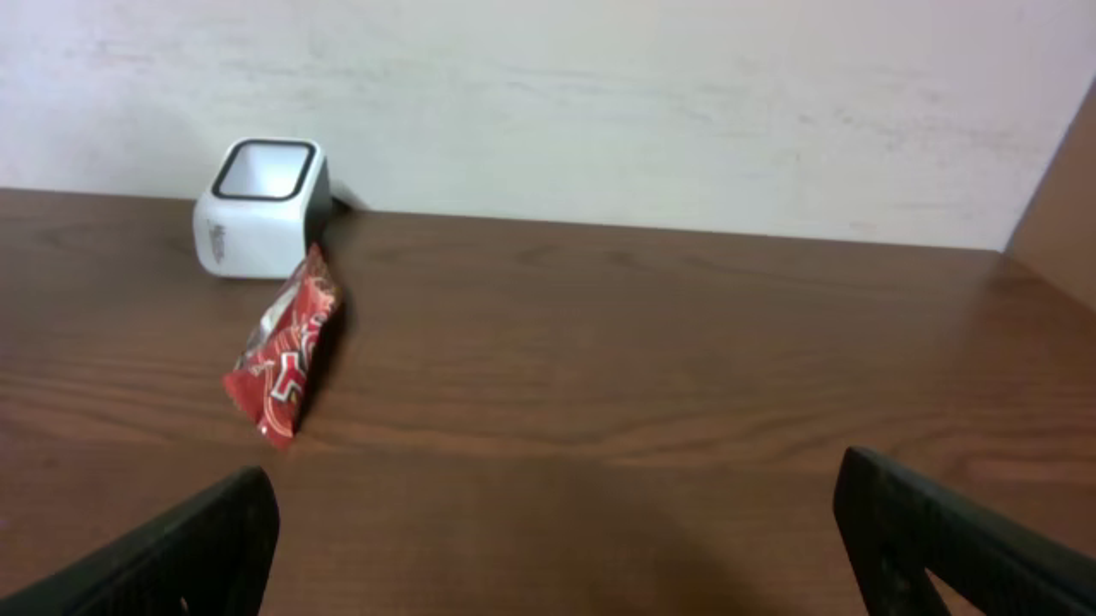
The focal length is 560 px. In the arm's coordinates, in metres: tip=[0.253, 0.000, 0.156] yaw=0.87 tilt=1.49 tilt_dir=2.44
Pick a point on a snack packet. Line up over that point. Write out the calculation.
Snack packet: at (264, 382)
Going straight down, the gripper lands: below the image
Error right in the image ≈ -0.154 m
Error up in the image ≈ 0.188 m
Image right, in the arm's axes = (cos(yaw), sin(yaw)) = (cos(0.87), sin(0.87)) = (0.645, 0.764)
Image up, in the arm's axes = (-sin(yaw), cos(yaw)) = (-0.764, 0.645)
Move = error right × image right + error up × image up = -0.154 × (0.645, 0.764) + 0.188 × (-0.764, 0.645) = (-0.243, 0.004) m
Target = tip + move = (0.253, 0.000) + (-0.243, 0.004) = (0.010, 0.004) m
Distance to move = √((-0.243)² + 0.004²) = 0.243 m
Lined up before the move (within 0.02 m)? 0.243 ≥ 0.02, so no
